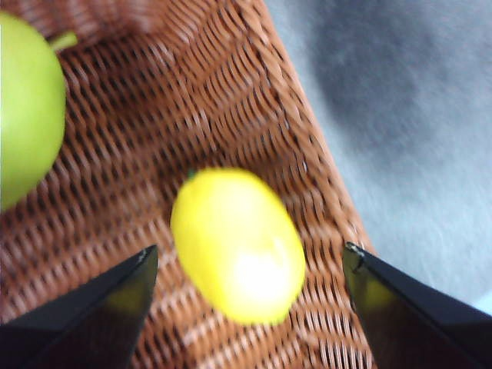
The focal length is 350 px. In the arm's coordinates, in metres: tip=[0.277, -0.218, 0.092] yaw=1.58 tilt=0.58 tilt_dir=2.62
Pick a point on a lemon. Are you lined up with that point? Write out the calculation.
Lemon: at (239, 244)
Spot straight below the gripper: (237, 252)
Error right in the image ~ 0.001 m
Error up in the image ~ 0.003 m
Image right, in the arm's axes = (cos(yaw), sin(yaw)) = (cos(1.58), sin(1.58)) = (-0.009, 1.000)
Image up, in the arm's axes = (-sin(yaw), cos(yaw)) = (-1.000, -0.009)
Move = error right * image right + error up * image up = 0.001 * (-0.009, 1.000) + 0.003 * (-1.000, -0.009) = (-0.003, 0.001) m
New position = tip + move = (0.277, -0.218) + (-0.003, 0.001) = (0.274, -0.217) m
Distance to move = sqrt((-0.003)**2 + 0.001**2) = 0.003 m
Lined up (within 0.02 m)? 0.003 < 0.02, so yes
